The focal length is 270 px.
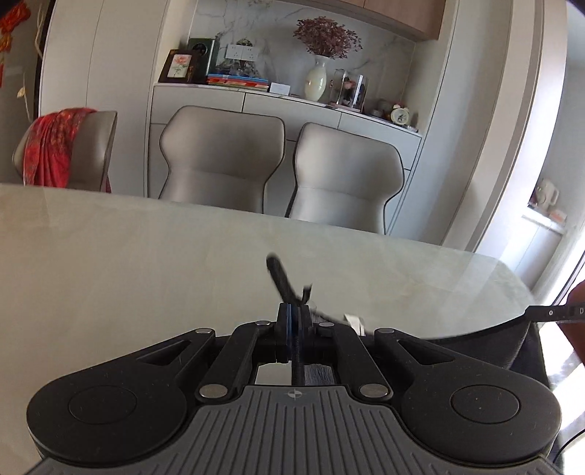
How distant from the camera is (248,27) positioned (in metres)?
1.099

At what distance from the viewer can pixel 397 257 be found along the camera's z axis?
19.22 inches

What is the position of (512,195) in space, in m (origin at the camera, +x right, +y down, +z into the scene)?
(1.113, -0.264, 1.050)

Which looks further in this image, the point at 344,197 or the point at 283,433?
the point at 344,197

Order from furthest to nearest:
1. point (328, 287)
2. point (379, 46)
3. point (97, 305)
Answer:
point (379, 46)
point (328, 287)
point (97, 305)

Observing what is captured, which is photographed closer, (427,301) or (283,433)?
(283,433)

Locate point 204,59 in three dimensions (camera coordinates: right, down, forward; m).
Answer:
(-0.434, -0.908, 1.042)

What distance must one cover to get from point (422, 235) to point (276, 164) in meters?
0.992

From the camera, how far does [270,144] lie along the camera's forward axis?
926 mm

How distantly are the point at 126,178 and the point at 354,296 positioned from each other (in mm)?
1274

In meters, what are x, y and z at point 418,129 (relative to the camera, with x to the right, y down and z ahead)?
(0.626, -0.594, 1.182)

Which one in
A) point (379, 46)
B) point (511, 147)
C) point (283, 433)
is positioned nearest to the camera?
point (283, 433)

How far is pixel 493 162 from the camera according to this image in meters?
1.093

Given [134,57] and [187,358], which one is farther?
[134,57]

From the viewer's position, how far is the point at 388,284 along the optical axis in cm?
41.0

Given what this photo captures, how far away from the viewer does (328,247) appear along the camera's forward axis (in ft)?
1.519

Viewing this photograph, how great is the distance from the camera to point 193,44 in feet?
3.298

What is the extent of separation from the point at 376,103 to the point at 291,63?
0.527m

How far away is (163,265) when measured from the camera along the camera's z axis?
13.23 inches

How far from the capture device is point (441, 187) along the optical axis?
4.286ft

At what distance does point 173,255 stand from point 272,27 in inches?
55.45

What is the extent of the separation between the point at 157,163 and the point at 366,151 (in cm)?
93.9

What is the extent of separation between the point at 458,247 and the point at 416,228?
278 mm
